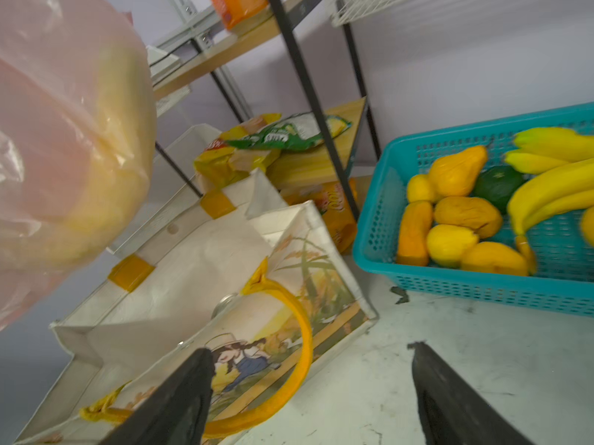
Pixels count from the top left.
Prompt: For a narrow frame that holds only half the photo, left or right, which half should go in so the part of the pink plastic bag at x=56, y=116 is included?
Response: left

Prompt: Does the right side of the frame lie nearer to the pink plastic bag at x=56, y=116 than the left side does?
Response: no

Prompt: Pushing the white tote at x=128, y=336 rightward: does that bring it nearer the image centre?
Response: yes

Prompt: Does moving the teal plastic basket at x=564, y=288 to the image centre require increasing its x-coordinate?
Response: no

